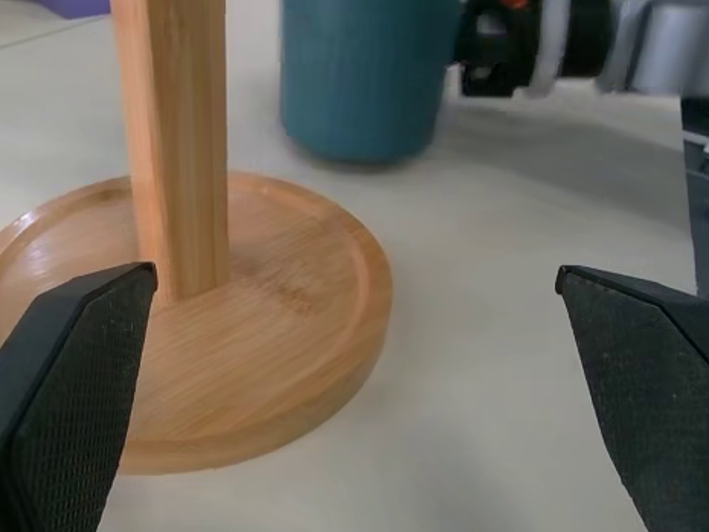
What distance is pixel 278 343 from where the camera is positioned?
0.543 feet

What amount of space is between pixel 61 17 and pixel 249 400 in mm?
378

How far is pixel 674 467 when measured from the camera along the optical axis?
0.075m

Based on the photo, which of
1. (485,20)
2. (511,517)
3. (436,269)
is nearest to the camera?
(511,517)

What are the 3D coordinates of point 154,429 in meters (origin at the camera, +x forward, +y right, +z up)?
(0.140, -0.047, -0.038)

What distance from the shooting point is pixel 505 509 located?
0.145 metres

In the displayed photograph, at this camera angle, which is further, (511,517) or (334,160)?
(334,160)

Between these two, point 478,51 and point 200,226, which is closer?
point 200,226

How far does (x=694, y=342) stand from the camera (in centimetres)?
7.3

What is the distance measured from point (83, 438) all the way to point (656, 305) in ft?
0.243

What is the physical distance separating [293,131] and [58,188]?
0.102 meters

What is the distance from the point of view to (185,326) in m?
0.166

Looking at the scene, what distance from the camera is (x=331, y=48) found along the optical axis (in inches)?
9.28

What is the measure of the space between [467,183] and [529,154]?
2.08 inches

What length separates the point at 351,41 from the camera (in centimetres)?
23.2

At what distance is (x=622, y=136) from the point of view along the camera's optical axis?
13.30 inches

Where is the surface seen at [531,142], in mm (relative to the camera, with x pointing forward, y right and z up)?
(318, 92, 65)

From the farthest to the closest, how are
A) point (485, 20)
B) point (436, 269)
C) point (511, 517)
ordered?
point (485, 20)
point (436, 269)
point (511, 517)

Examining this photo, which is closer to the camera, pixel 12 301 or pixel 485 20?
pixel 12 301

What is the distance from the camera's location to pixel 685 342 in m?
0.074

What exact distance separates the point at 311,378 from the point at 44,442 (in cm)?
9.8

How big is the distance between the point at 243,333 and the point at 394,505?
59 millimetres

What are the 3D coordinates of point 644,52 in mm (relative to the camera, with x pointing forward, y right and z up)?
(276, 131, 97)
